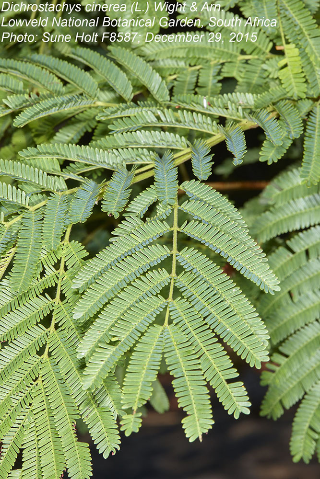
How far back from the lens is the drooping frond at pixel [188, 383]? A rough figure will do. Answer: Roughly 22 centimetres
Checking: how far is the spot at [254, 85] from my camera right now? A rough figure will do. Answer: Roughly 31 centimetres
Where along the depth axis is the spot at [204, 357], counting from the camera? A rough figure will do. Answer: Roughly 23 centimetres
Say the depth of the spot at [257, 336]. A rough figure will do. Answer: Roughly 22 centimetres
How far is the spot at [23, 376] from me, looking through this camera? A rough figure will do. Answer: Roughly 24 centimetres
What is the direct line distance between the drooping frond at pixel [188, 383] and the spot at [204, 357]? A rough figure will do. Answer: Roughly 1 centimetre
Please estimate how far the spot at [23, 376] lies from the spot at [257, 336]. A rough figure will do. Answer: Roughly 9 centimetres
